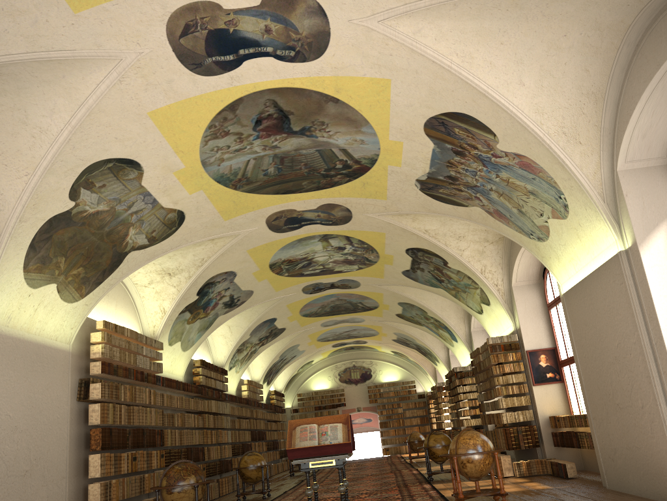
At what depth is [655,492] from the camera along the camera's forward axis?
9.43m

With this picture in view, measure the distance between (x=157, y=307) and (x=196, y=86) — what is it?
9382 mm

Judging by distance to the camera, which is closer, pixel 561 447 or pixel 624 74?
pixel 624 74

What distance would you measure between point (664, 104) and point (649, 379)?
14.0 ft

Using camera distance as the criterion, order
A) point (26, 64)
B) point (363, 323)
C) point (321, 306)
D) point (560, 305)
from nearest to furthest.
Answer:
point (26, 64), point (560, 305), point (321, 306), point (363, 323)

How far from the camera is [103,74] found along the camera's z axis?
8.79 metres

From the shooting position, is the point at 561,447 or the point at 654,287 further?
the point at 561,447

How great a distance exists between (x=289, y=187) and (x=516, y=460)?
11.9 meters

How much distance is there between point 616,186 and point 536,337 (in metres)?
7.86

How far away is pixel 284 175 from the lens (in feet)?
44.4

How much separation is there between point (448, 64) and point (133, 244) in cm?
825

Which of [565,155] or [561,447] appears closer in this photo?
[565,155]

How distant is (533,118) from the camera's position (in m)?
9.46

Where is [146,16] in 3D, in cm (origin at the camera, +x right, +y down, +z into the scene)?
(-260, -341, 803)

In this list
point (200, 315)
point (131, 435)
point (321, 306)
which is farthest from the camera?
point (321, 306)

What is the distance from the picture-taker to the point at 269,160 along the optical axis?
1268 centimetres

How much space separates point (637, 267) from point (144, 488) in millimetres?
12614

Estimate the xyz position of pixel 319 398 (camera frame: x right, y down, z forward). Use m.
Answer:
(-0.99, 9.69, 40.95)

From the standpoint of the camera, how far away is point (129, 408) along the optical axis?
1451 centimetres

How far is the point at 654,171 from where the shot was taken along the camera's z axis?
9.52 m

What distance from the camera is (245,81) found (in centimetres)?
986

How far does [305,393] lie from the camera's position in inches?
1619

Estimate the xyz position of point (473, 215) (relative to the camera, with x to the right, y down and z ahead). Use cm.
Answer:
(335, -111, 1379)
